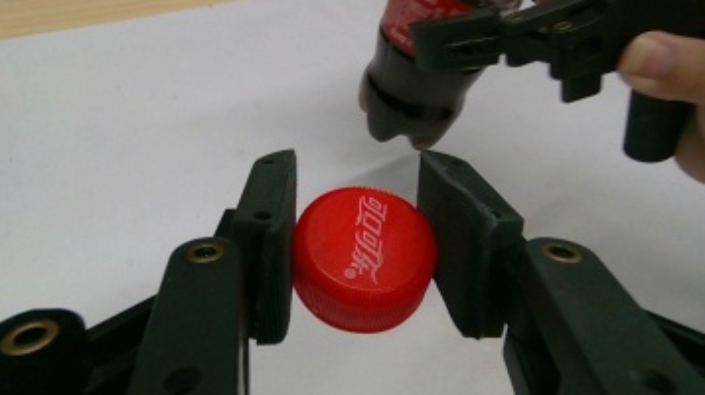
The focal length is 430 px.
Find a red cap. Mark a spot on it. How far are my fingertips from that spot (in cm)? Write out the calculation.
Where the fingertips would meet: at (366, 191), depth ≈ 11.2 cm
Red cap: at (364, 255), depth ≈ 9.0 cm
Forward = object depth − fingertip depth = 9.0 − 11.2 = -2.2 cm
Right of the fingertips ≈ -0.2 cm
Down from the fingertips ≈ 1.3 cm
Total distance = √(forward² + right² + down²) = √((-2.2)² + (-0.2)² + 1.3²) = 2.6 cm
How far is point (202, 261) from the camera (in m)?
0.07
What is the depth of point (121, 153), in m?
0.29
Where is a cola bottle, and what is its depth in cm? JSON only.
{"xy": [411, 83], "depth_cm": 22.7}
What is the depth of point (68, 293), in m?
0.23
